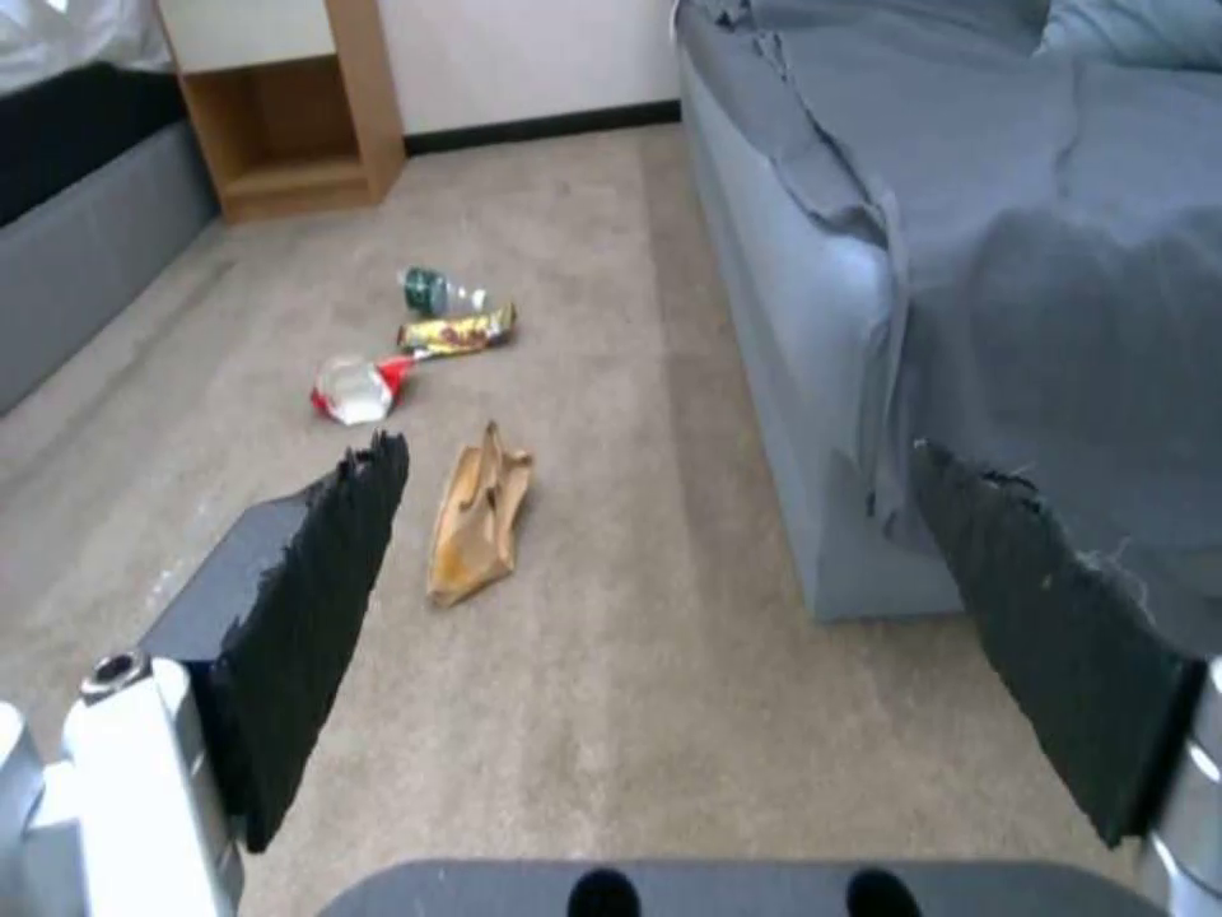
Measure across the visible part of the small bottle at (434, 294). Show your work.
Real span ≈ 14.6 cm
Opposite edges: (400, 281), (477, 311)
Span in the image = √((477 − 400)² + (311 − 281)²) = 83 px
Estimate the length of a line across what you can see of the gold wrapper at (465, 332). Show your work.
Real span ≈ 19.9 cm
Opposite edges: (399, 346), (514, 323)
Span in the image = √((514 − 399)² + (346 − 323)²) = 117 px
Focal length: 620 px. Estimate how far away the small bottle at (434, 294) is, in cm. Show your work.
Distance = focal length × real span / span in the image = 620 × 14.6 / 83 = 109.1 cm
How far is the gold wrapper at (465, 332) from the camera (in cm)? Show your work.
Distance = focal length × real span / span in the image = 620 × 19.9 / 117 = 105.5 cm
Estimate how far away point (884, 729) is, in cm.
55.9
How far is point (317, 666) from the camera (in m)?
0.088
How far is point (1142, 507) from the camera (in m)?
0.461
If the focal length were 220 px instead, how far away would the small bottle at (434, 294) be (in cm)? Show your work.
Distance = focal length × real span / span in the image = 220 × 14.6 / 83 = 38.7 cm
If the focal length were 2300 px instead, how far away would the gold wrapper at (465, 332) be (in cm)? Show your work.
Distance = focal length × real span / span in the image = 2300 × 19.9 / 117 = 391.2 cm
